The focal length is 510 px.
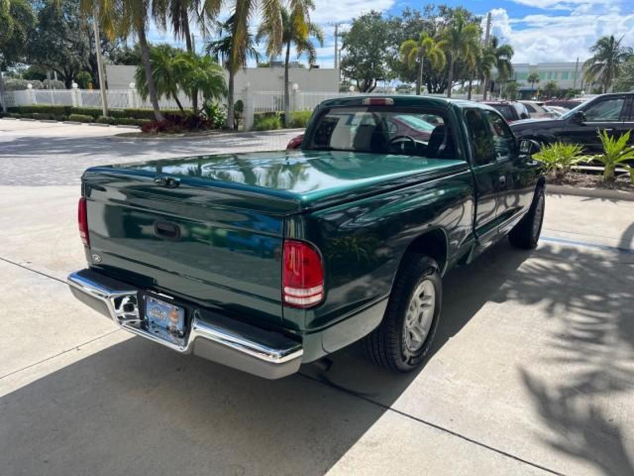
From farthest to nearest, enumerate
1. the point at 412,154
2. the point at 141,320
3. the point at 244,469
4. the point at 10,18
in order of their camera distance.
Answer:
the point at 10,18
the point at 412,154
the point at 141,320
the point at 244,469

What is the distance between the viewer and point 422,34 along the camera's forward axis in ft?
138

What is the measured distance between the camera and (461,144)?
4.05 meters

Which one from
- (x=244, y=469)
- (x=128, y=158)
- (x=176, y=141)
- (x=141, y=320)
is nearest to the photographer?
(x=244, y=469)

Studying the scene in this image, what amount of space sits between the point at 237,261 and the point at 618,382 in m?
2.63

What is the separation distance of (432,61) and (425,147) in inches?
1650

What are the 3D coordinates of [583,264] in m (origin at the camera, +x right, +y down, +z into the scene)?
(2.93, 0.29, 5.62)

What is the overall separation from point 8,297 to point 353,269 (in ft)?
11.4

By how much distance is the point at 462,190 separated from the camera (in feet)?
12.1

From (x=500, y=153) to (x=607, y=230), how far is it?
329cm

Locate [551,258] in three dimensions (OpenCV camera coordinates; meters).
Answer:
(2.69, 0.23, 5.84)

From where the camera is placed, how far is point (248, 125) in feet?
82.1

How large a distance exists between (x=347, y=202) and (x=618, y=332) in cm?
279

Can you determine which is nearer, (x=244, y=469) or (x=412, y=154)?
(x=244, y=469)

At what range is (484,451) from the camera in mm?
2666

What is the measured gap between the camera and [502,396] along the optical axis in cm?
315

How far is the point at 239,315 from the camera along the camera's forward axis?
264 centimetres

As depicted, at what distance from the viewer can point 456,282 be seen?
5.11 metres

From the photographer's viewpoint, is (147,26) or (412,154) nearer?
(412,154)

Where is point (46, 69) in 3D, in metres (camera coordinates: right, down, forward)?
(-24.70, -15.40, 46.72)

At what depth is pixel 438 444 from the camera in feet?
8.89

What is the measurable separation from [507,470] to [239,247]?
5.65 ft

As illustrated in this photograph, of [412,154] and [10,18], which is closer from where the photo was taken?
[412,154]
